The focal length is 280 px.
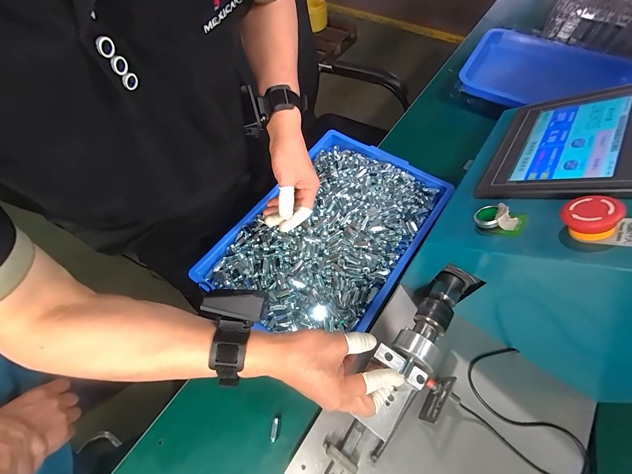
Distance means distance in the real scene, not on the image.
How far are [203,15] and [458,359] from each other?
1.625 ft

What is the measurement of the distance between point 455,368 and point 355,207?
0.284 metres

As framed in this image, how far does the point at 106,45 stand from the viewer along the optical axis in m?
0.184

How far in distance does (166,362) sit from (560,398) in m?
0.490

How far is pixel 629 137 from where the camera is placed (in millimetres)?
290

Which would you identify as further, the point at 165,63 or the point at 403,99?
the point at 403,99

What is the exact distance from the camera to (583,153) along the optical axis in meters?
0.310

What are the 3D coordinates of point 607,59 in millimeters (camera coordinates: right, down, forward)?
(737, -449, 704)

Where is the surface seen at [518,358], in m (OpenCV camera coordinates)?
(0.286, 0.172, 0.393)

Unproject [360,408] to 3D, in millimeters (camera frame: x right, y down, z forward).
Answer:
(50, 193, 313)

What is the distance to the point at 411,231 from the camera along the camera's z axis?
48.8 cm

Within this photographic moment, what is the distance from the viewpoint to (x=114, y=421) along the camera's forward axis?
3.382 feet

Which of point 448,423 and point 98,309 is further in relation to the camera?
point 448,423

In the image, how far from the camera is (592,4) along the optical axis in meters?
0.751

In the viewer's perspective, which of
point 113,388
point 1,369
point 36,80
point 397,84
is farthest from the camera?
point 397,84

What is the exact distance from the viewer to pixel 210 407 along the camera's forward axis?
0.409 m

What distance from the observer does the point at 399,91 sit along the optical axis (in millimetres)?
991

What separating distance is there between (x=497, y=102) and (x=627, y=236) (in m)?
0.560

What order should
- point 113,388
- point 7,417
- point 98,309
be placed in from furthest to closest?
point 113,388
point 7,417
point 98,309

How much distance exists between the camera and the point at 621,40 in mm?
734

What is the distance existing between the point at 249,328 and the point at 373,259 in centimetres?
23.5

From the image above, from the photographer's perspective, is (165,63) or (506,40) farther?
(506,40)

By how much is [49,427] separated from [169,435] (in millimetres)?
143
